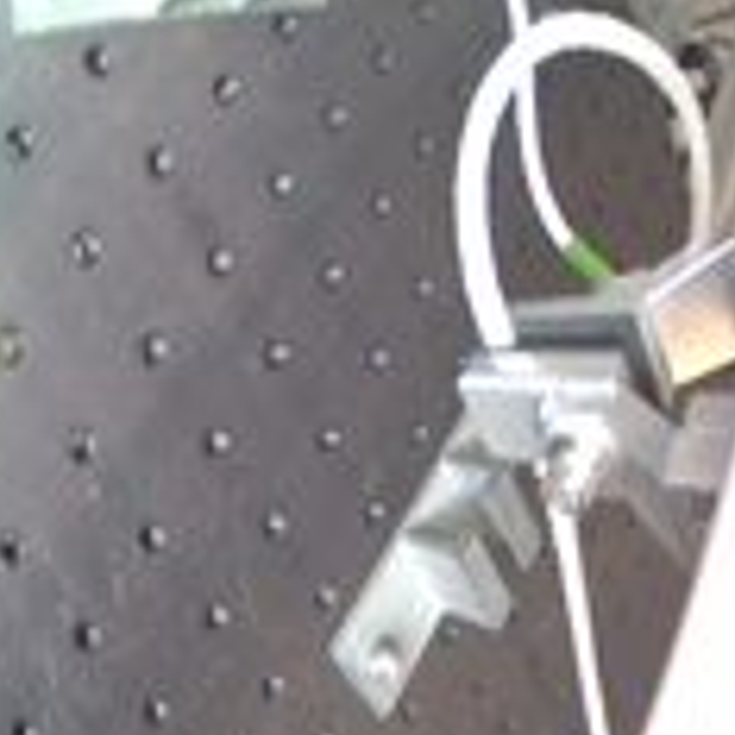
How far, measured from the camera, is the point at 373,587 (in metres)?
0.189

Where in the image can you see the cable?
(474, 197)

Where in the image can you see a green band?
(587,266)

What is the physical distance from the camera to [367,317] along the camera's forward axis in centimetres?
19.0

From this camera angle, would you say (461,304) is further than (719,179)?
No

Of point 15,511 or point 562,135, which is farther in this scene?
point 562,135

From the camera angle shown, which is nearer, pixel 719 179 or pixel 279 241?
pixel 279 241

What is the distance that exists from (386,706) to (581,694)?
11.4 centimetres

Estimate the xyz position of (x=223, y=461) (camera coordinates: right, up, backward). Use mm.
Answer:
(-36, -18, -163)

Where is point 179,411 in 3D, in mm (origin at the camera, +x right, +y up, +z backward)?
(-46, -8, -155)

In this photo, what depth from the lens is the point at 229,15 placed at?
0.161 m

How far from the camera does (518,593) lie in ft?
0.767

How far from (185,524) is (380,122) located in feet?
0.341

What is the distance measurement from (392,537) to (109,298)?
0.099 m

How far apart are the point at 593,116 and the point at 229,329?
0.596ft

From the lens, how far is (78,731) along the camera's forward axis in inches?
5.46

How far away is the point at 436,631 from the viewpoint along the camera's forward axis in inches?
8.25

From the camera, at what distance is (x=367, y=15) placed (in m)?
0.189

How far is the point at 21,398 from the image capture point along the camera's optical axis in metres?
0.132
